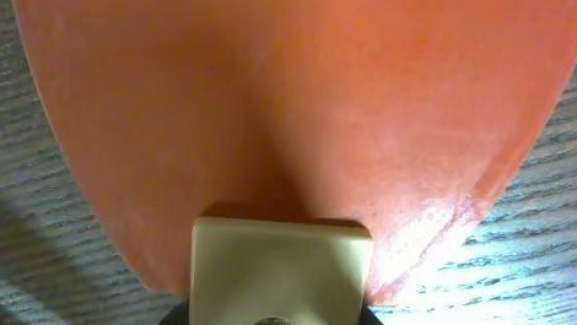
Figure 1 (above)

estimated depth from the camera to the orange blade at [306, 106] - 8 centimetres
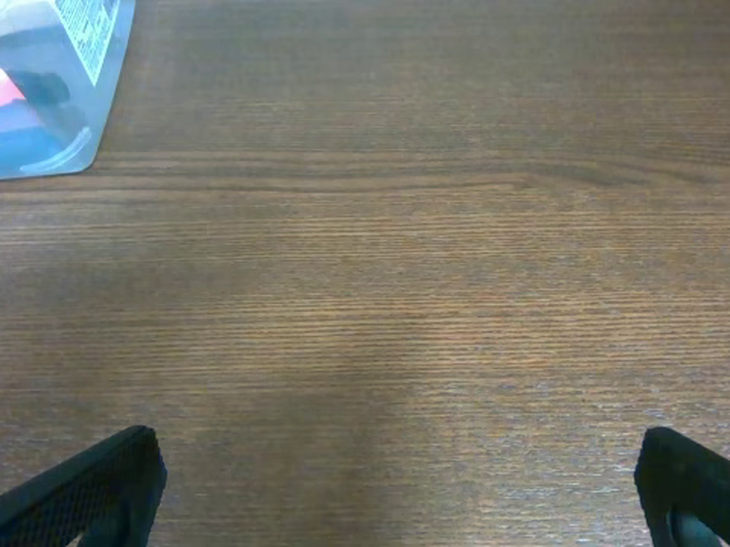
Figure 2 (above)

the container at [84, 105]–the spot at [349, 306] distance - 18 centimetres
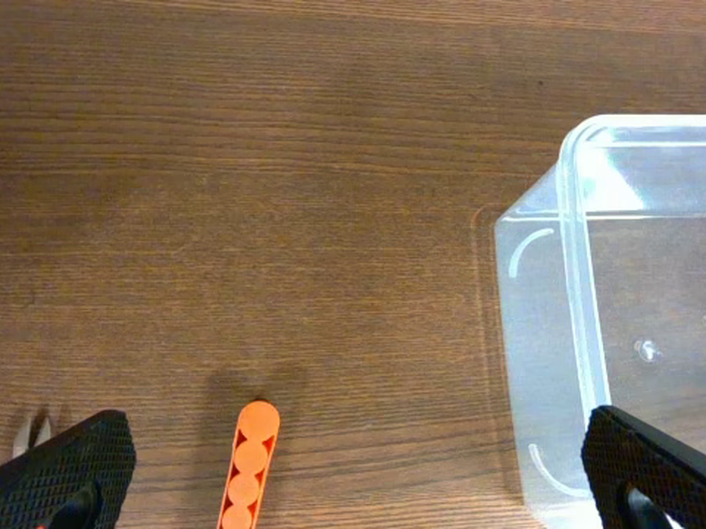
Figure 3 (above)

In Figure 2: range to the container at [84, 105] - 26 centimetres
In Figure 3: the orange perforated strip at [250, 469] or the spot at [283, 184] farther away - the spot at [283, 184]
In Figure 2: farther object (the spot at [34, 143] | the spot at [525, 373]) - the spot at [34, 143]
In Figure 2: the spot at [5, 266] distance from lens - 24 centimetres
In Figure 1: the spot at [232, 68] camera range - 8 centimetres
